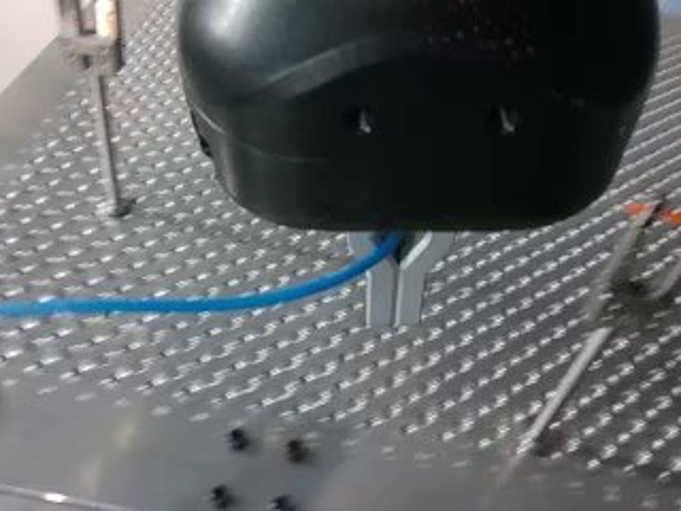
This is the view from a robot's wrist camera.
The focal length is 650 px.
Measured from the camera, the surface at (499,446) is 35 centimetres away.
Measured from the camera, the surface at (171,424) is 33 centimetres away.
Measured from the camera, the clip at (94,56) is 36 centimetres away.
